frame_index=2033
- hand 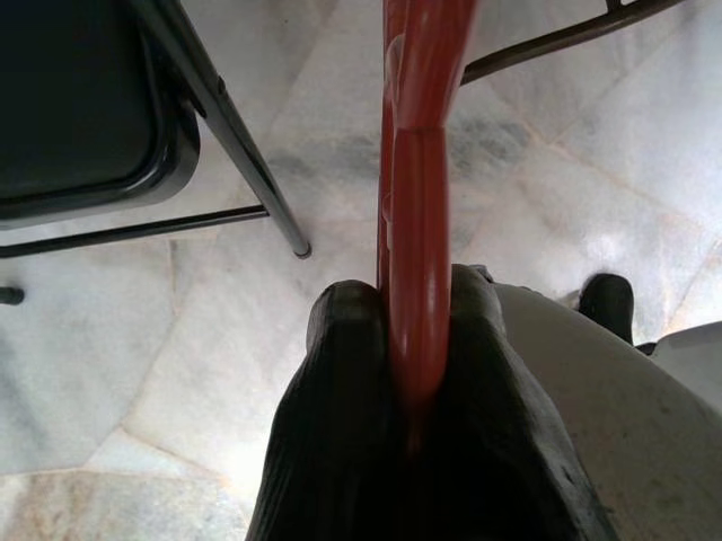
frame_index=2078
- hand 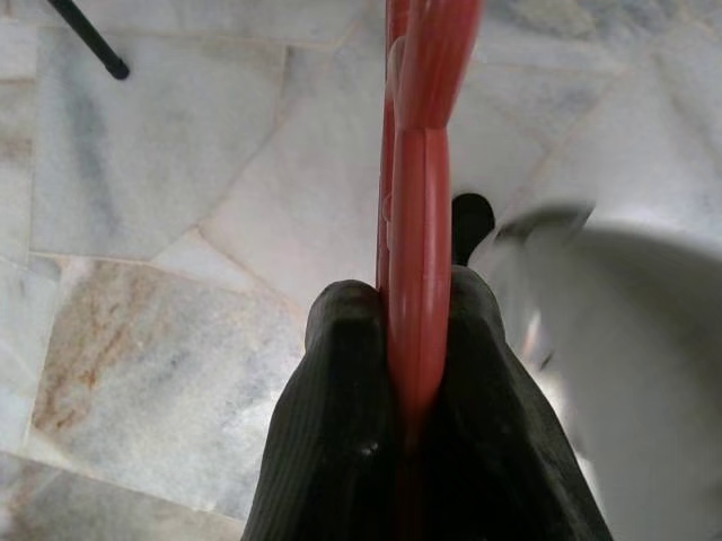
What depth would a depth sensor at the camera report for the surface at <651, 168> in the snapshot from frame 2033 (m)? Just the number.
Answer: 0.621
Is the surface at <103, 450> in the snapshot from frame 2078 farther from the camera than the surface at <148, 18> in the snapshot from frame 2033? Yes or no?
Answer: yes
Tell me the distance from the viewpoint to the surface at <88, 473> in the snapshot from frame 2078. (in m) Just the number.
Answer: 0.664
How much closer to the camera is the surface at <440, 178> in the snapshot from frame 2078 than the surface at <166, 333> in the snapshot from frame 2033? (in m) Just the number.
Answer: 0.588
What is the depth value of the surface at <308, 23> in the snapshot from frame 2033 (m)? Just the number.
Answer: 0.615
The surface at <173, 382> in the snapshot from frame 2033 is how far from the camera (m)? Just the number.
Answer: 0.653
